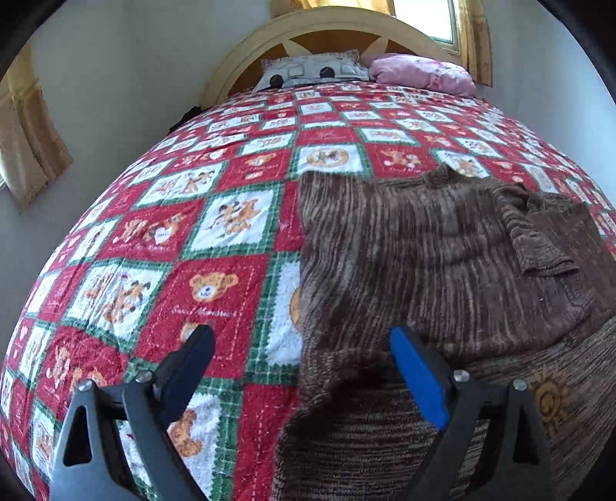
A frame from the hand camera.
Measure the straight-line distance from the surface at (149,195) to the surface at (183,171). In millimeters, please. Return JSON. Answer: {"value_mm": 70}
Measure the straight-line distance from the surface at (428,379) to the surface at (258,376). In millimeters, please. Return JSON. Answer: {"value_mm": 86}
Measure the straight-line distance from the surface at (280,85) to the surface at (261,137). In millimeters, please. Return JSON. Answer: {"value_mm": 942}
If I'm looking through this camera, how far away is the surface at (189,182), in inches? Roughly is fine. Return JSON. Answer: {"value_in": 12}
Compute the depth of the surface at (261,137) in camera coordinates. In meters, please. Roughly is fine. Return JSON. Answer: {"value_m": 0.37}
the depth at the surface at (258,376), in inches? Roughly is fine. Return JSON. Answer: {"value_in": 5}
